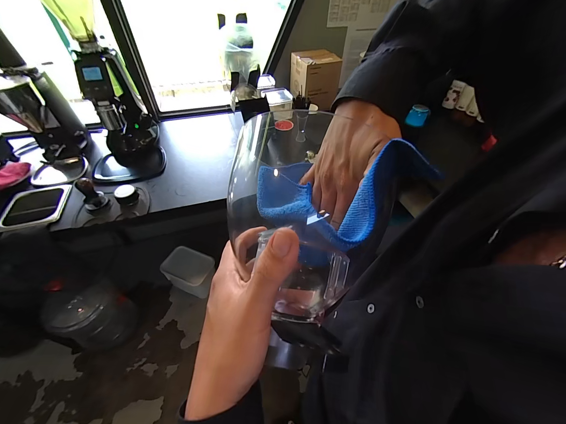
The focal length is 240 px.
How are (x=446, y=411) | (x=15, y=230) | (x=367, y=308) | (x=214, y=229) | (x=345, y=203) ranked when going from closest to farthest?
(x=446, y=411)
(x=345, y=203)
(x=367, y=308)
(x=15, y=230)
(x=214, y=229)

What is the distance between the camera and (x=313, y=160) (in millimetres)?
1046

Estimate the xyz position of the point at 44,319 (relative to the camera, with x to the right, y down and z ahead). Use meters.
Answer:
(-1.004, 0.454, 1.018)

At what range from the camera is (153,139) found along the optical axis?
3.411ft

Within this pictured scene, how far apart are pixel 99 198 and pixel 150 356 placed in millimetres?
1034

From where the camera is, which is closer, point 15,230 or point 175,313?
point 15,230

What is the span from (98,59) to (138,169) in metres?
0.354

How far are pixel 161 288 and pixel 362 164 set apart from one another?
1.701 metres

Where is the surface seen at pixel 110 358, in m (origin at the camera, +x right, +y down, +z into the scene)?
(-0.930, 0.794, 1.305)

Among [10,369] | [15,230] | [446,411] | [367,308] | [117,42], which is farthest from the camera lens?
[10,369]

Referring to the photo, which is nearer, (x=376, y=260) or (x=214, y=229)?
(x=376, y=260)

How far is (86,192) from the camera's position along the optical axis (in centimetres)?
71.9

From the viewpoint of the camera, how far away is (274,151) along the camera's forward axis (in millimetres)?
1068

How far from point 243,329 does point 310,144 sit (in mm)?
1026

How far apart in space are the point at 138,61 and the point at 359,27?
1.073 metres

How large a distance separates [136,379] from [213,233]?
1068mm

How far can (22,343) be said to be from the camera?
1.214 m

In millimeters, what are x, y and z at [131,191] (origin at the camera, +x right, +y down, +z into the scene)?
(-476, -66, 760)

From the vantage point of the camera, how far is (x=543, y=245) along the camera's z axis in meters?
0.154

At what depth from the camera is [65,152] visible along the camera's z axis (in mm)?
891

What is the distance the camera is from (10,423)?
3.710ft

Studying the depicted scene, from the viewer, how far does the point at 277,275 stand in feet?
0.506

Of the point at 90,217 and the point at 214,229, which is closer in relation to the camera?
the point at 90,217
